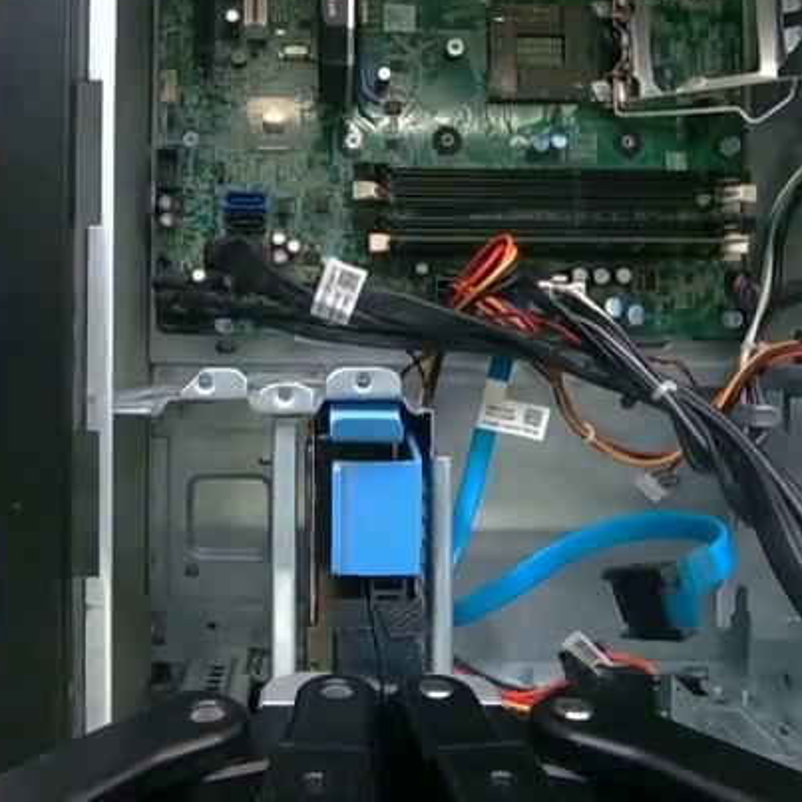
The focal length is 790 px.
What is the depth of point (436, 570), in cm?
19.2
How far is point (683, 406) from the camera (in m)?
0.257
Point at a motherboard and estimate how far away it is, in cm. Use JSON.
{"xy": [391, 36], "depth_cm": 32.7}
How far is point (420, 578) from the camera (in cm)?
18.7
